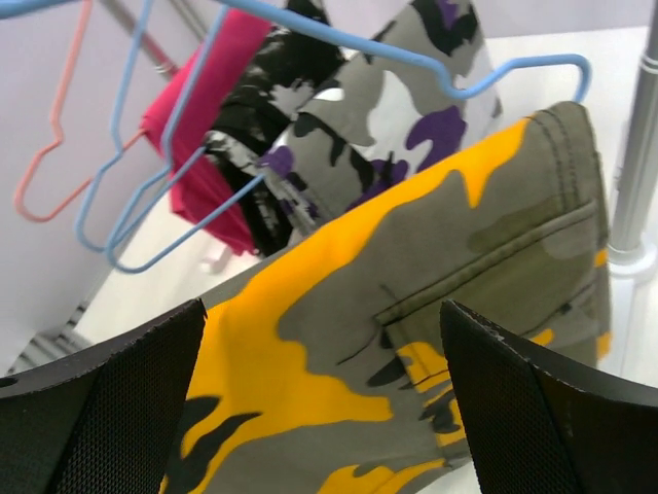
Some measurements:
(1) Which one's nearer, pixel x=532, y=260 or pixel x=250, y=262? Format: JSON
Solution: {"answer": "pixel x=532, y=260"}
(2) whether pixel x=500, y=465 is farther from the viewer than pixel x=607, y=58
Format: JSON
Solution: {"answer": false}
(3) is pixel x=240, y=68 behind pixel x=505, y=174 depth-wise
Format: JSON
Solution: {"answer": true}
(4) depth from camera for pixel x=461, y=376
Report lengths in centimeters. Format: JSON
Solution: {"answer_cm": 12.4}
